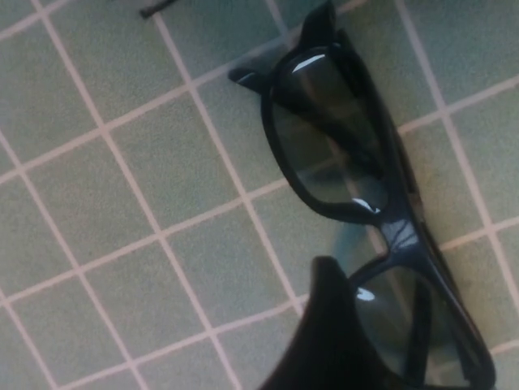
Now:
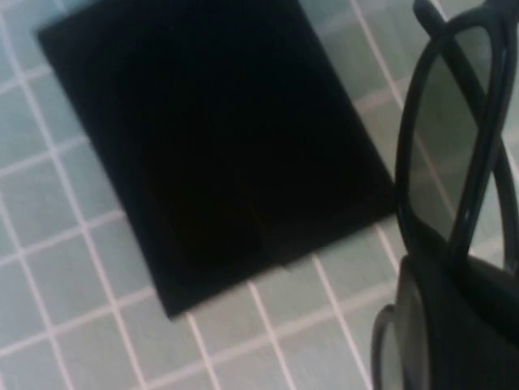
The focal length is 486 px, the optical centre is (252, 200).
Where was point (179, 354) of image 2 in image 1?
[164, 96]
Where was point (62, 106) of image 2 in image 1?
out of view
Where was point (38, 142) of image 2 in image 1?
out of view
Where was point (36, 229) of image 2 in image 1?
out of view
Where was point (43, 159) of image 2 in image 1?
out of view
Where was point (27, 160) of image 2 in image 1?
out of view
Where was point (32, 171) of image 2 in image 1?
out of view
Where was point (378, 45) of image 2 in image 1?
out of view
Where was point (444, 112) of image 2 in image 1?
out of view
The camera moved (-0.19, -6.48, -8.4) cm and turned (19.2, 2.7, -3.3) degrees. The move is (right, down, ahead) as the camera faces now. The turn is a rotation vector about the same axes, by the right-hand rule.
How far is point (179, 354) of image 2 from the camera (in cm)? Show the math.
Same point in image 1: (164, 96)
Lens distortion: small
With the camera's turn undone = (164, 96) rotated by (-19.2, -2.7, 3.3) degrees = (143, 255)
Shift in y = 255 − 354 = -99 px
Pixels from centre = 255 − 200 = 55 px
Depth = (focal length × move down − pixels from centre × move ahead) / shift = (486 × (-6.48) − 55 × (-8.4)) / (-99) = (-3149.28 − (-462)) / (-99) = -2687.28 / (-99) = 27.1 cm
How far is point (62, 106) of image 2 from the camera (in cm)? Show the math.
Same point in image 1: out of view, so can't triangulate
Estimated depth ≈ 29.5 cm
